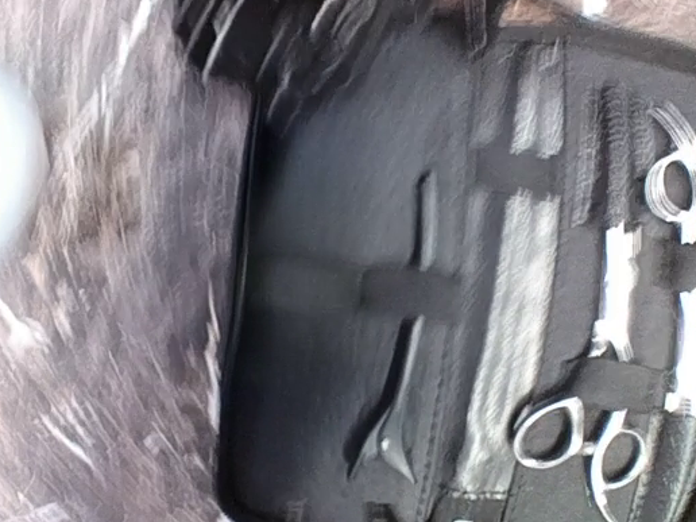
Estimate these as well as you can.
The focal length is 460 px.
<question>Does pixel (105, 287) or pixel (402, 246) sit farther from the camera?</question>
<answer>pixel (105, 287)</answer>
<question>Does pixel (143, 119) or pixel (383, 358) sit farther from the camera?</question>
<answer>pixel (143, 119)</answer>
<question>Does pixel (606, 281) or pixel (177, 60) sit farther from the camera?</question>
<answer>pixel (177, 60)</answer>
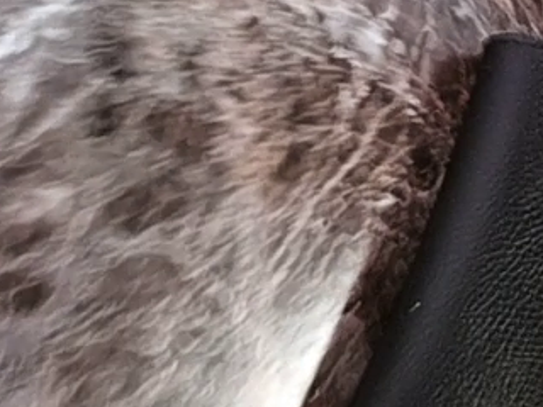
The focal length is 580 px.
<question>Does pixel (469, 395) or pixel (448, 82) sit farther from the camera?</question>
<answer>pixel (448, 82)</answer>
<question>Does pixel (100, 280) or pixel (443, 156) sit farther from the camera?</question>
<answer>pixel (443, 156)</answer>
